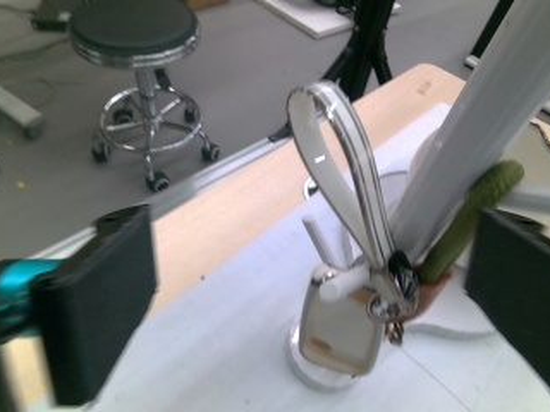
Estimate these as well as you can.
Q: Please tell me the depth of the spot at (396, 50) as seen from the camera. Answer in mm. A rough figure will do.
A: Maybe 1964 mm.
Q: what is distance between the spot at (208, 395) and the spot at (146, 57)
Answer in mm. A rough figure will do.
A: It comes to 827 mm.
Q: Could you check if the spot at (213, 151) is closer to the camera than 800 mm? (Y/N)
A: N.
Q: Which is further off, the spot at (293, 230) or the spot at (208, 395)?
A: Looks like the spot at (293, 230).
